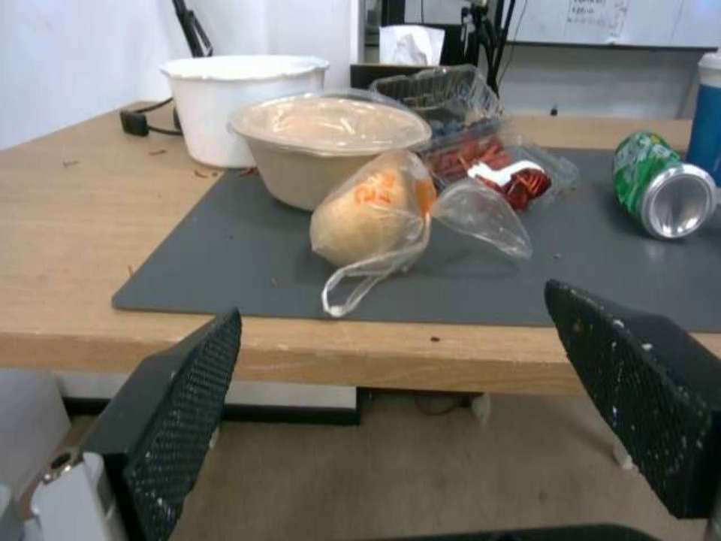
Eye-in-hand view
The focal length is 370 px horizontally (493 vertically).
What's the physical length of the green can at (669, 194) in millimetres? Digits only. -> 121
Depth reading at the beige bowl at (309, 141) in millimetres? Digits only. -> 320
